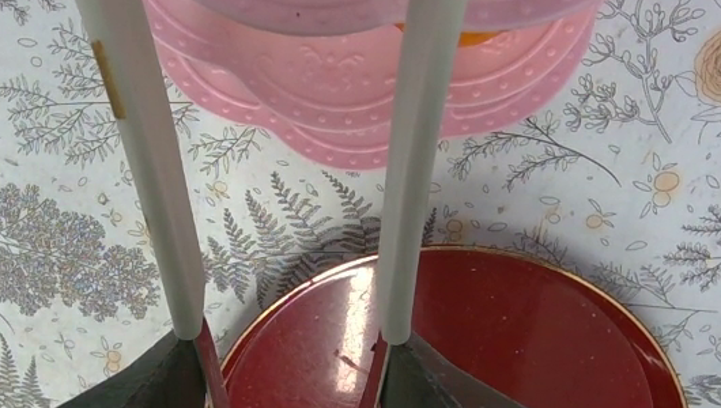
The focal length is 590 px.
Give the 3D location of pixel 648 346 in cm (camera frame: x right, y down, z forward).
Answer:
(16.3, 8.2, 34.7)

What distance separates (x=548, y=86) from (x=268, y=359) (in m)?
0.227

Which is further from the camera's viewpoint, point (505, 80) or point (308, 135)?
point (308, 135)

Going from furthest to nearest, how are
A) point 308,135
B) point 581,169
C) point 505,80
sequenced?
point 581,169
point 308,135
point 505,80

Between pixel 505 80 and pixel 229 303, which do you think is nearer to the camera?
pixel 505 80

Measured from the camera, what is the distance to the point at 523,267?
34.6cm

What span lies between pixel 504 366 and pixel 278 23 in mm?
306

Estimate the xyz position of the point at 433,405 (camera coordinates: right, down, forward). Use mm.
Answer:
(11, 30, 87)

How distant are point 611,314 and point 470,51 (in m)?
0.206

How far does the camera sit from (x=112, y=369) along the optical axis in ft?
1.237

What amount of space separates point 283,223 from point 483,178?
0.119 meters

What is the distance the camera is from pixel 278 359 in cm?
36.9

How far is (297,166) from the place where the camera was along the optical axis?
13.55 inches

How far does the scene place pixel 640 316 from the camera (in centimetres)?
36.8

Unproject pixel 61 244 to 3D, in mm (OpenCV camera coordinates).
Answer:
(-190, 25, 355)

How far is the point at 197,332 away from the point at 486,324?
0.879 feet

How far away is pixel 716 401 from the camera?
0.382 metres

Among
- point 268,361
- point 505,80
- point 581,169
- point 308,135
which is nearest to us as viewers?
point 505,80

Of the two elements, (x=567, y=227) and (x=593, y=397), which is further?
(x=593, y=397)

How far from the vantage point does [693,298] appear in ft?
1.197

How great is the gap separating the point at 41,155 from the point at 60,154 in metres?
0.012

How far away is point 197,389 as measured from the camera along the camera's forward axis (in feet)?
0.400

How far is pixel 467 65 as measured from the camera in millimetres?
225
